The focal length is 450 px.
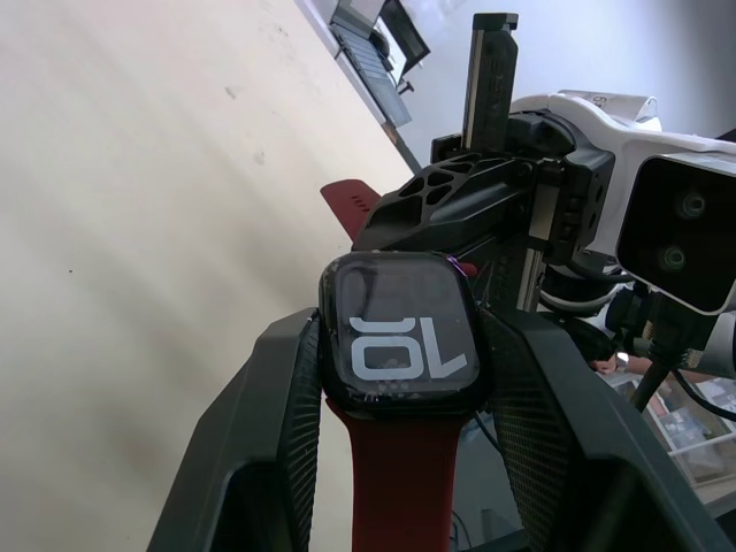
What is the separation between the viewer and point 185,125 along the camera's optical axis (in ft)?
0.690

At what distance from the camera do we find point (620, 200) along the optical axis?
0.145m

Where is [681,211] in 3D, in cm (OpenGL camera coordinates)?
(8.7, 1.8, -12.4)

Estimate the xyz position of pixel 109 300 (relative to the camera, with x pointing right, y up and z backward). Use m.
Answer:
(-0.078, -0.008, -0.137)

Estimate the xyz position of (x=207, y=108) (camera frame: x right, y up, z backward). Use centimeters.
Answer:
(-8.3, 8.7, -23.3)

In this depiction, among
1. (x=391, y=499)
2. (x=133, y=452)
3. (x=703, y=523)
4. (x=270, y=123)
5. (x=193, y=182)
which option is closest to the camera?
(x=703, y=523)

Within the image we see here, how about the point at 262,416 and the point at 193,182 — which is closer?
the point at 262,416

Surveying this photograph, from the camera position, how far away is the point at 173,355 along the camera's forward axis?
0.145 m

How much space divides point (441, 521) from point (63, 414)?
0.310ft

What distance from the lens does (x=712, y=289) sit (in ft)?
0.399

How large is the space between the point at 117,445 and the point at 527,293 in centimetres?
13.3

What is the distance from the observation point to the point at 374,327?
91 mm

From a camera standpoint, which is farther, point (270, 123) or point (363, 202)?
point (270, 123)

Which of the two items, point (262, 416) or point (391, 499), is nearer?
point (262, 416)

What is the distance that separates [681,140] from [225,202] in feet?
0.578

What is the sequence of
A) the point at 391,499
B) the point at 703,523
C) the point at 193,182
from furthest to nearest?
the point at 193,182, the point at 391,499, the point at 703,523

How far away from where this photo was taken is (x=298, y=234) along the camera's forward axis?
0.811ft

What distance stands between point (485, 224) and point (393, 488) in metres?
0.072

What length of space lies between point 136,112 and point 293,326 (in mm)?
151

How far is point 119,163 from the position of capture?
16.6 cm

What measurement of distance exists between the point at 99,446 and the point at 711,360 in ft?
1.090

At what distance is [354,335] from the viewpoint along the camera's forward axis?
0.294 ft

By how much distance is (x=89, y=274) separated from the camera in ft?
0.444
